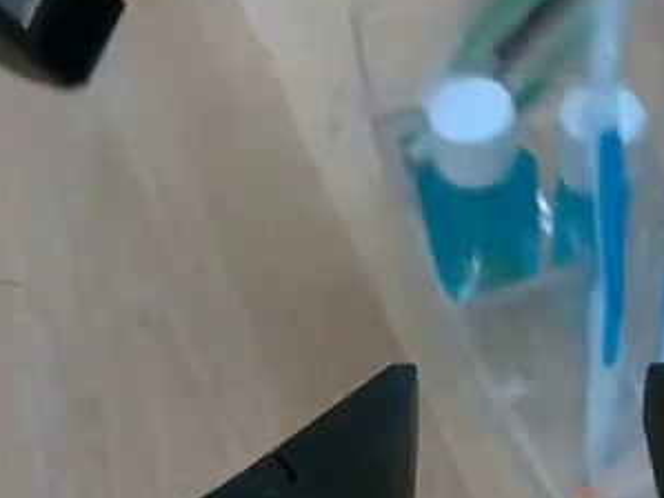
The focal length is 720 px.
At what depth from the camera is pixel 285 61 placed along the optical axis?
0.357 m

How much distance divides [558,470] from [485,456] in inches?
0.95

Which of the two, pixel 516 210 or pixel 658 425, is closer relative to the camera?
pixel 658 425

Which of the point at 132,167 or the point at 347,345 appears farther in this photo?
the point at 132,167

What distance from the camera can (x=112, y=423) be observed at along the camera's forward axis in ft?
0.874

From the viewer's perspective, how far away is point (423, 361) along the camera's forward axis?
25.2 centimetres

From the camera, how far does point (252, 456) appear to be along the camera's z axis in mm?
247

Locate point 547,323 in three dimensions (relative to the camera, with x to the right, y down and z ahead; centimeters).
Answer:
(7.7, 2.7, 24.8)

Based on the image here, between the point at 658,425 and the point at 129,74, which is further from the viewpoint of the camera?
the point at 129,74

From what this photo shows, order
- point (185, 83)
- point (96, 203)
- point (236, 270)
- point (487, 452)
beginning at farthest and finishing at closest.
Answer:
1. point (185, 83)
2. point (96, 203)
3. point (236, 270)
4. point (487, 452)

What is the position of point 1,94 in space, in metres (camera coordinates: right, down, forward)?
(-0.158, -0.075, 0.384)

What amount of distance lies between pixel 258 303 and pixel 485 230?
0.350ft

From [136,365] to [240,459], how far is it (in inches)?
2.26

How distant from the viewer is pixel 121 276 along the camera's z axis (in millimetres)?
303

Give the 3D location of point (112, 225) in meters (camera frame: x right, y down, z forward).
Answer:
(-0.089, -0.009, 0.319)

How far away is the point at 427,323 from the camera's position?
26.0cm

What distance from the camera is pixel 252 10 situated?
38.4cm

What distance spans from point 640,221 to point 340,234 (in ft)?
0.386

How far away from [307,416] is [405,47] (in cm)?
18.6

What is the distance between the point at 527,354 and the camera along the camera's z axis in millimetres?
244

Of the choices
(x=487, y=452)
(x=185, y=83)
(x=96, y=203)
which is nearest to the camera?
(x=487, y=452)

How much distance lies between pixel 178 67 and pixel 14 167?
0.087 m

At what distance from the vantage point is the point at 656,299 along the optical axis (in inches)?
9.43
